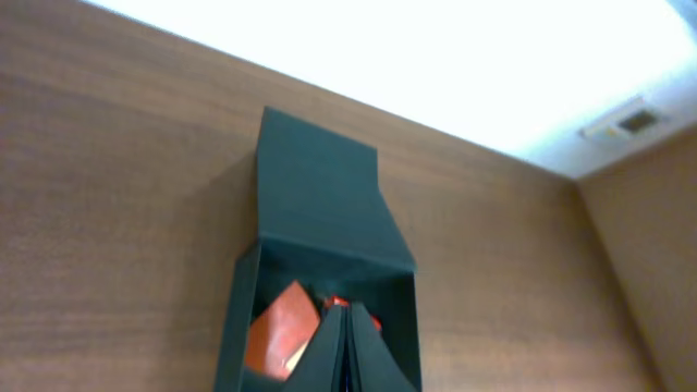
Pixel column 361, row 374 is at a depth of 5.9 cm.
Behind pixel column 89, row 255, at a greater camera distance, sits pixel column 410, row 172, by 30.0 cm.
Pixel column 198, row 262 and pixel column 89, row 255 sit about 9.9 cm from each other.
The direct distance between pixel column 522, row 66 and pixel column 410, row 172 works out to 26.7 cm.
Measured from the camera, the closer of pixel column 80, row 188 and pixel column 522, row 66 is pixel column 80, row 188.
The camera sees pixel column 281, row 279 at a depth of 42.1 cm.
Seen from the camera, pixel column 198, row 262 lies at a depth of 38.5 cm.
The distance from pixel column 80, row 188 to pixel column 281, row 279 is 23.0 cm.
